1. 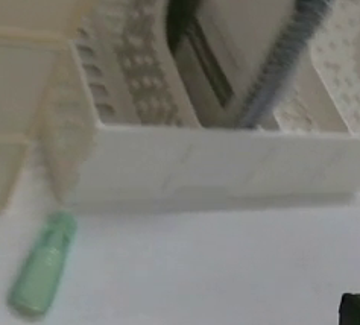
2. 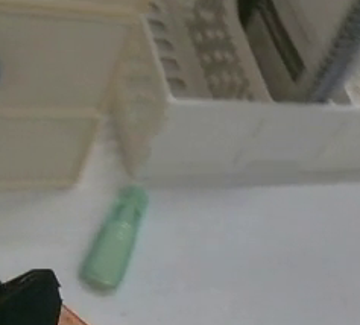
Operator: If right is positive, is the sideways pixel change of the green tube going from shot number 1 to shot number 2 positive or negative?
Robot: Positive
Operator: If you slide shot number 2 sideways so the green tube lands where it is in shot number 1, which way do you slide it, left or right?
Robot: Left
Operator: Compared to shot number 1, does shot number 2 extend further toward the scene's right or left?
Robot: Left
